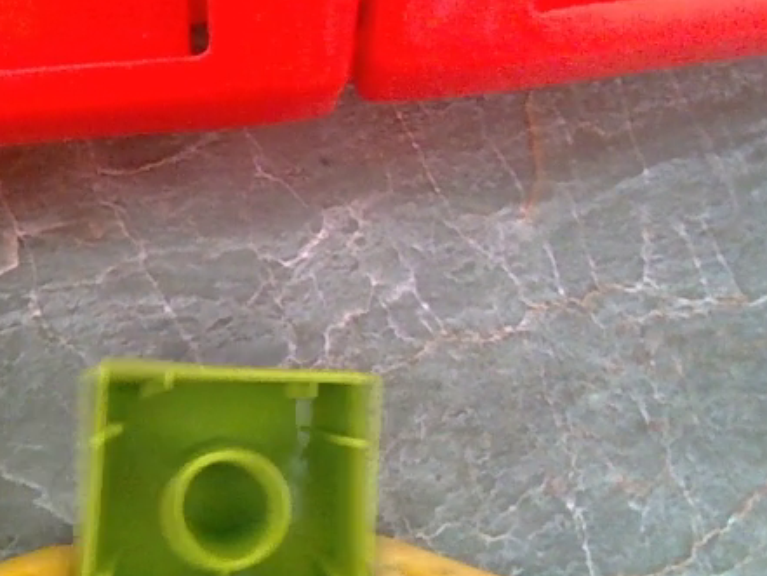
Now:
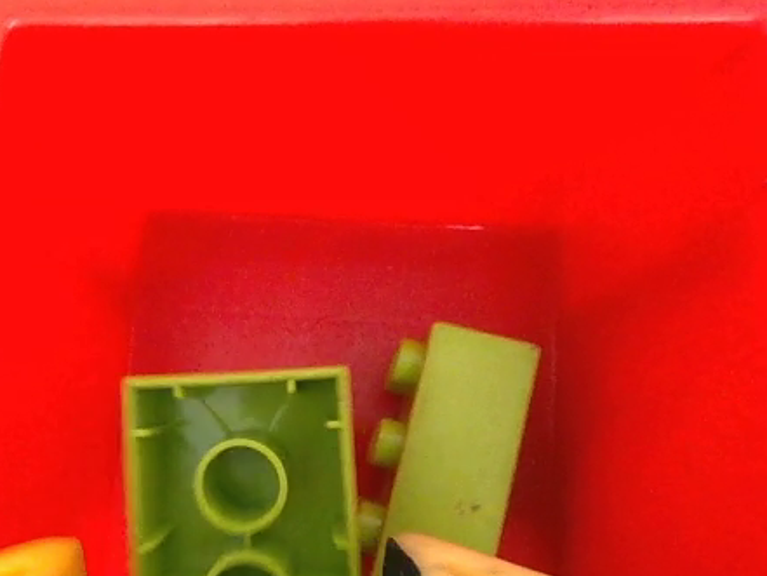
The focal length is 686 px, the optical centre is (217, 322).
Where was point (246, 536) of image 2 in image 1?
moved
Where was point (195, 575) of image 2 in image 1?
moved
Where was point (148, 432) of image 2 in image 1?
moved
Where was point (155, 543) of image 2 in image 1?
moved
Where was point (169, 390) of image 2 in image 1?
moved
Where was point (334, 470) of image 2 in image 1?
moved
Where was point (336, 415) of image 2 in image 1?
moved
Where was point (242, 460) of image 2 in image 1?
moved
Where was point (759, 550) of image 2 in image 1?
out of view
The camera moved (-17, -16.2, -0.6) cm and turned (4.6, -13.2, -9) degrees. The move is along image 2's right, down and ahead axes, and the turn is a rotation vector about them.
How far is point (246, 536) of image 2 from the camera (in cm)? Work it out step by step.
In image 1: it moved, so can't triangulate
Depth ≈ 9.3 cm
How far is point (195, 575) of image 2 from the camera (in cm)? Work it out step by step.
In image 1: it moved, so can't triangulate
Depth ≈ 9.4 cm
